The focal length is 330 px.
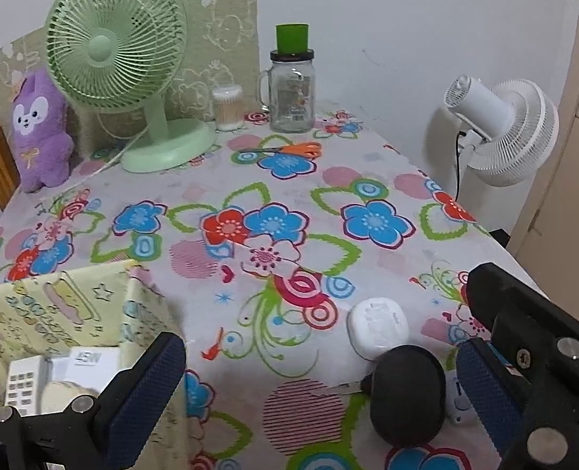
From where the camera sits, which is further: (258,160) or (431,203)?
(258,160)

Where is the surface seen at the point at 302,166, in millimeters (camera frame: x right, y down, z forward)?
(18, -96, 455)

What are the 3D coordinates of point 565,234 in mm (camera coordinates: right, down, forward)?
(1036, -10, 913)

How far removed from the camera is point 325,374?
22.7 centimetres

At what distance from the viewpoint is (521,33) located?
635mm

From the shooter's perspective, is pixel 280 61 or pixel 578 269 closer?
pixel 280 61

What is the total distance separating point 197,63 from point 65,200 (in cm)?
34.2

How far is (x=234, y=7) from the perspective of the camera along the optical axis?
19.42 inches

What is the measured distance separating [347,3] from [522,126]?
45.9 centimetres

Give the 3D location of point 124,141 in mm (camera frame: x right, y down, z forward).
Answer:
(-331, -185, 573)

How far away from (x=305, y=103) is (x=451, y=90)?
1.239 feet

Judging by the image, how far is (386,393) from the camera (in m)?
0.184

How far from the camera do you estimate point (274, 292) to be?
289 millimetres

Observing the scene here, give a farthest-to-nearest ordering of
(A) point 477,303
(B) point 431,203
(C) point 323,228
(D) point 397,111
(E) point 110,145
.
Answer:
(D) point 397,111
(E) point 110,145
(B) point 431,203
(C) point 323,228
(A) point 477,303

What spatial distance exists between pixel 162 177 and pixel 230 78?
262mm

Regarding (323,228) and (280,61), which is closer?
(323,228)

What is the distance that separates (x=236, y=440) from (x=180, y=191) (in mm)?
325

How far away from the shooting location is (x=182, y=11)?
315 mm

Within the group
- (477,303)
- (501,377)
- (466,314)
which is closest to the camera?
(501,377)

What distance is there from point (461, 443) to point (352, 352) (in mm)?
111

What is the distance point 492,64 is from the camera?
693mm

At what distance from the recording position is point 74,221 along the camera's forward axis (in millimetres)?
390

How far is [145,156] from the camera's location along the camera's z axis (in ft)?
1.552
